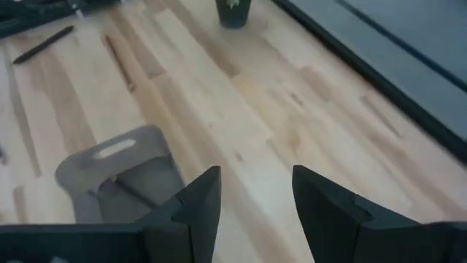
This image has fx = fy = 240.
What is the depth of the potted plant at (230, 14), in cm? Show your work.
Real size ~ 6.4 cm
Opposite edges: (218, 14), (247, 14)
Apparent size = 247 - 218 = 29 px
Depth = focal length * real size / apparent size = 240 * 6.4 / 29 = 53.0 cm
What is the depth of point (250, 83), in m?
0.462
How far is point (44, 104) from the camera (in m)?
0.437
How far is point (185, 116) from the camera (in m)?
0.426
